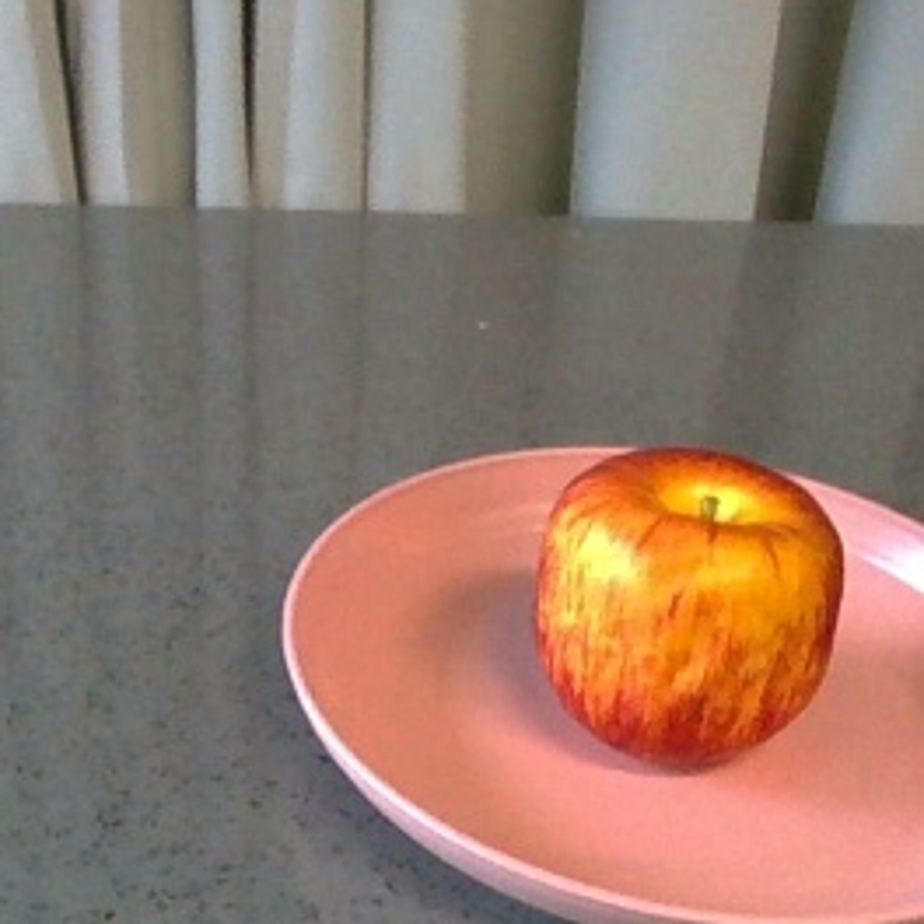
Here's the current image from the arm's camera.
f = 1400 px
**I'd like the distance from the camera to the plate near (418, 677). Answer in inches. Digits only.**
14.2

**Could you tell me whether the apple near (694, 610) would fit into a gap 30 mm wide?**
no

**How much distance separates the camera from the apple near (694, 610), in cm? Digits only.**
29.9

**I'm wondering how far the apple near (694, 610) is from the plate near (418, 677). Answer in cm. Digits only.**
8.5

